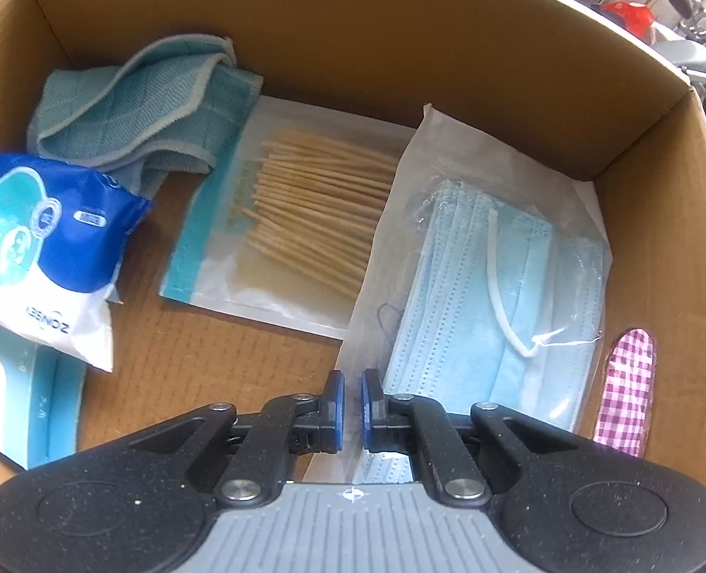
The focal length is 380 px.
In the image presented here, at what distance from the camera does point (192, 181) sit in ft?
0.580

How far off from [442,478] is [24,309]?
0.567ft

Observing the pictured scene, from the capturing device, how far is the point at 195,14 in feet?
0.443

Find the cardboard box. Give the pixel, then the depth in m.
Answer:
(408, 26), 0.125 m

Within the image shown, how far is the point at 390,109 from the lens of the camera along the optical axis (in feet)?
0.565

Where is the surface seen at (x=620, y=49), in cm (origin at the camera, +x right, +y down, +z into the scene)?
(10.1, -9.0, 9.7)

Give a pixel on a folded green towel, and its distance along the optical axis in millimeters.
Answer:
(142, 108), 148 millimeters

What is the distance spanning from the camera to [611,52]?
0.101 m

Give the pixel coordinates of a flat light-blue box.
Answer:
(3, 390)

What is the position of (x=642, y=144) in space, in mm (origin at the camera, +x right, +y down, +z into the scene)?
(132, -65, 129)

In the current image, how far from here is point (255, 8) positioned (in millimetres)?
130

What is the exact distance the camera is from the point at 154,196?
17.4 cm

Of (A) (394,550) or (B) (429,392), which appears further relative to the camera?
(B) (429,392)

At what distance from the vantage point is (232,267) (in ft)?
0.552

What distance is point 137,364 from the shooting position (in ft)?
0.512

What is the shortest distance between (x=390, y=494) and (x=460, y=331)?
0.283 feet

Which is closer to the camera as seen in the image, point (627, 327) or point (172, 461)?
point (172, 461)

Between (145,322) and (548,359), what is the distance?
0.178 metres

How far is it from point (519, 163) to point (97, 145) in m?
0.206

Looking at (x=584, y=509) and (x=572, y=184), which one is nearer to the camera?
(x=584, y=509)
